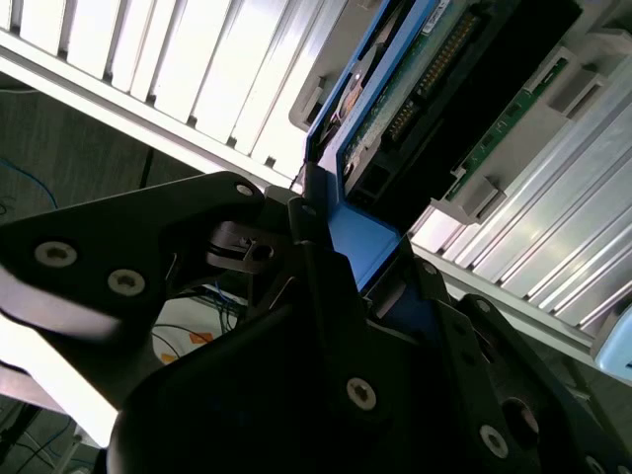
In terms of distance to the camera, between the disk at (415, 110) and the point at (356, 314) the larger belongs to the disk at (415, 110).
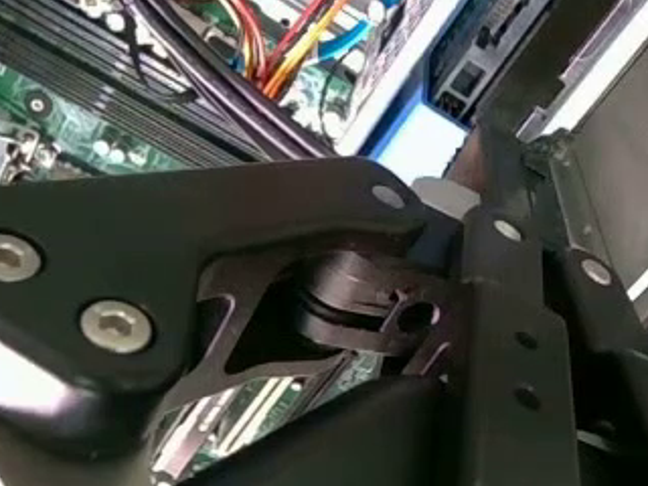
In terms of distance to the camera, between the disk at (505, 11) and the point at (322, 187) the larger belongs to the disk at (505, 11).
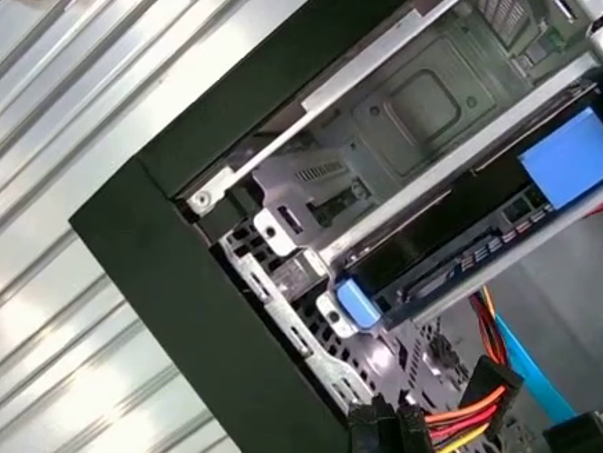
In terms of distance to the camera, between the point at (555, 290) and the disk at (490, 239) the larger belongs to the point at (555, 290).
